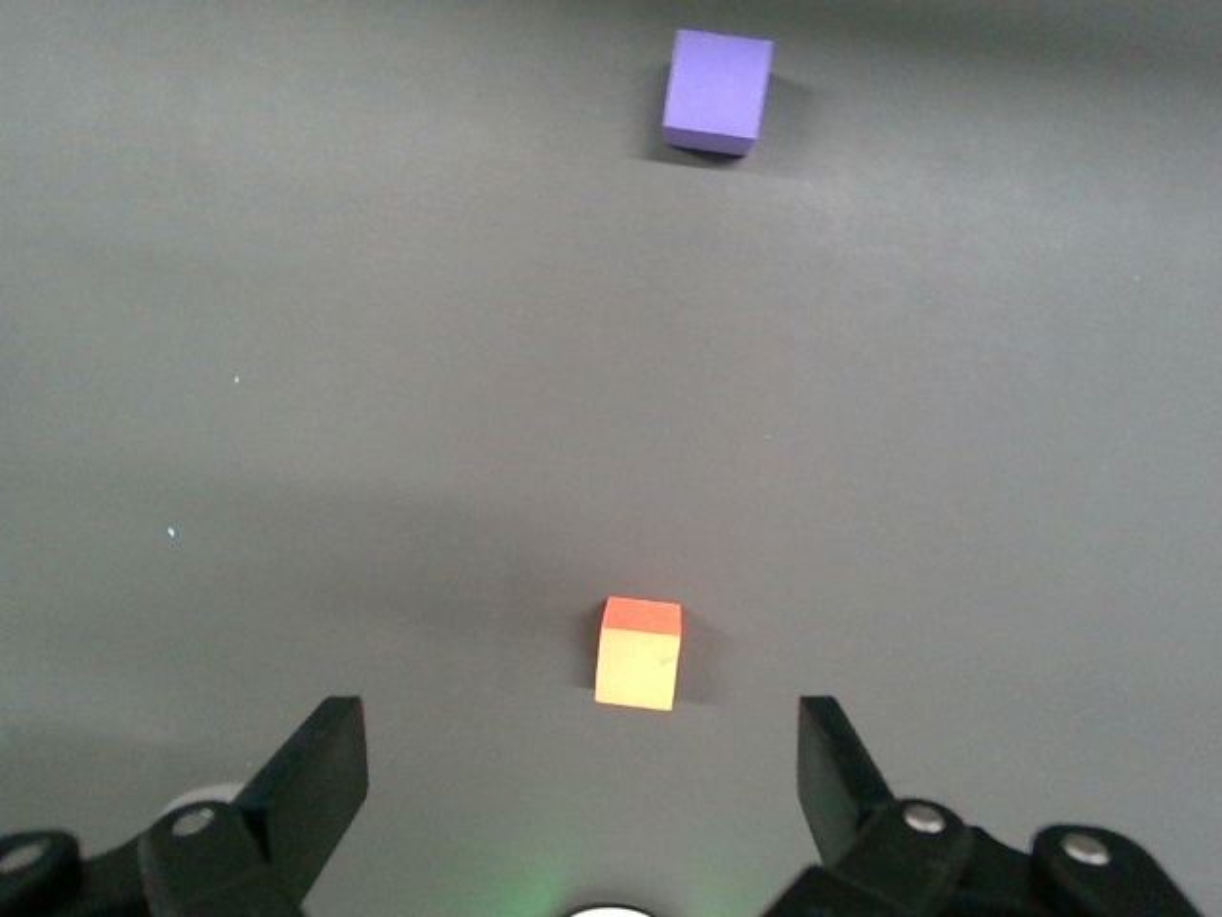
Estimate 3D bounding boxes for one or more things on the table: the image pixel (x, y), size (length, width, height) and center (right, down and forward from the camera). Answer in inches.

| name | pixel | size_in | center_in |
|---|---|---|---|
| orange cube | [640, 640] | [2.7, 2.4, 2.3] | [0.9, 5.9, 23.2] |

